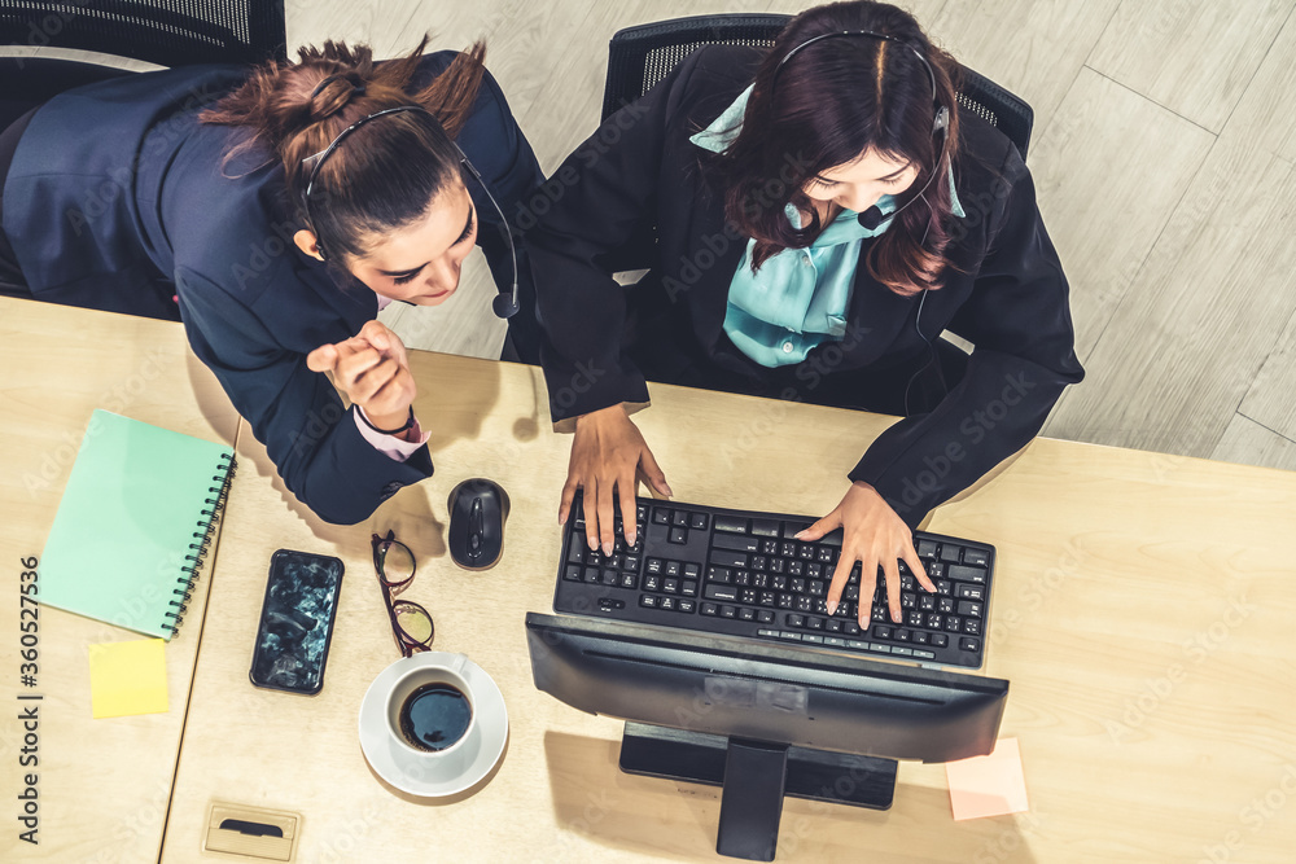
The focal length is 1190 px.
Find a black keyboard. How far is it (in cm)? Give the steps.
Location: (775, 586)
Edges: (565, 558), (985, 609)
Size in pixels = √((985 − 565)² + (609 − 558)²) = 423 px
Actual size ≈ 40.5 cm
Depth = focal length × actual size ÷ size in pixels = 1190 × 40.5 ÷ 423 = 113.9 cm
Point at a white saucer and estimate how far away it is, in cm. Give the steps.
Location: (433, 763)
Edges: (360, 748), (507, 716)
Size in pixels = √((507 − 360)² + (748 − 716)²) = 150 px
Actual size ≈ 14.2 cm
Depth = focal length × actual size ÷ size in pixels = 1190 × 14.2 ÷ 150 = 112.7 cm
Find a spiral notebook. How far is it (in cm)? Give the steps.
Location: (134, 525)
Edges: (97, 618), (170, 432)
Size in pixels = √((170 − 97)² + (618 − 432)²) = 200 px
Actual size ≈ 20.1 cm
Depth = focal length × actual size ÷ size in pixels = 1190 × 20.1 ÷ 200 = 119.6 cm
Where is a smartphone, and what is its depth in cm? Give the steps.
Location: (296, 622)
Edges: (283, 689), (310, 553)
Size in pixels = √((310 − 283)² + (689 − 553)²) = 139 px
Actual size ≈ 13.8 cm
Depth = focal length × actual size ÷ size in pixels = 1190 × 13.8 ÷ 139 = 118.1 cm
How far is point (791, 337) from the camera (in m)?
1.293
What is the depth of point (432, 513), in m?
1.217
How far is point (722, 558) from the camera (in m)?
1.145
